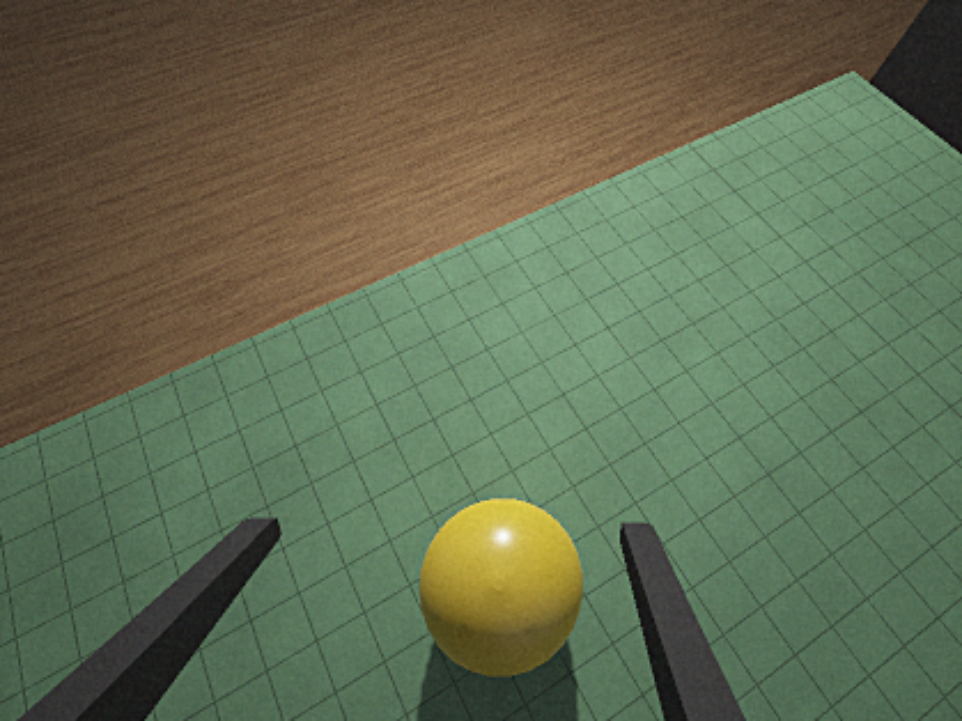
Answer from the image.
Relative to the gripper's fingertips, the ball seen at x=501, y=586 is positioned 10 millimeters right, 47 millimeters down and 27 millimeters forward.
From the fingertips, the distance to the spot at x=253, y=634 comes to 163 millimeters.
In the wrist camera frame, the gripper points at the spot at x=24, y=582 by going down.
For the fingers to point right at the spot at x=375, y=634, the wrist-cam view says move down.
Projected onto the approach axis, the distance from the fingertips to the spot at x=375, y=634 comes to 57 millimeters.
